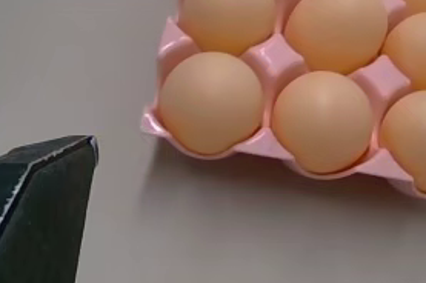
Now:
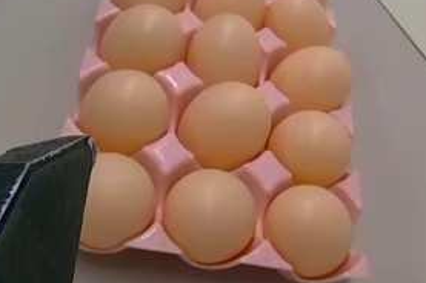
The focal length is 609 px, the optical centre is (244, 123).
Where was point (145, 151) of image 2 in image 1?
[251, 52]
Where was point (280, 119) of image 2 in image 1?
[397, 21]
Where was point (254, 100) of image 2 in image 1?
[368, 0]
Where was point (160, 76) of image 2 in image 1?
out of view
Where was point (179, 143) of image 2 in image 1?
[287, 45]
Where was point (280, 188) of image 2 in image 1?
[399, 94]
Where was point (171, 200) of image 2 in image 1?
[280, 105]
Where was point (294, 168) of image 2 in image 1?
[413, 73]
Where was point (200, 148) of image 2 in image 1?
[310, 50]
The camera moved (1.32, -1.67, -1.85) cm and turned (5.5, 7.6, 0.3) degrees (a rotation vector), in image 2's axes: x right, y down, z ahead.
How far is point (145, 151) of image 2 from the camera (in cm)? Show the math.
In image 1: (251, 52)
Lens distortion: small
With the camera's turn undone = (251, 52) rotated by (-5.5, -7.6, -0.3) degrees = (170, 111)
Disparity in y = 111 - 151 = -40 px
Pixels from centre = 111 - 123 = -12 px
Depth = (focal length · move down - pixels from centre · move ahead) / disparity = (609 · (-1.67) - (-12) · (-1.85)) / (-40) = (-1017.03 - 22.2) / (-40) = -1039.23 / (-40) = 26.0 cm
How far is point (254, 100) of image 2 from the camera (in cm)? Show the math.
In image 1: (368, 0)
Lens distortion: small
With the camera's turn undone = (368, 0) rotated by (-5.5, -7.6, -0.3) degrees = (284, 61)
Disparity in y = 61 - 100 = -39 px
Pixels from centre = 61 - 123 = -62 px
Depth = (focal length · move down - pixels from centre · move ahead) / disparity = (609 · (-1.67) - (-62) · (-1.85)) / (-39) = (-1017.03 - 114.7) / (-39) = -1131.73 / (-39) = 29.0 cm
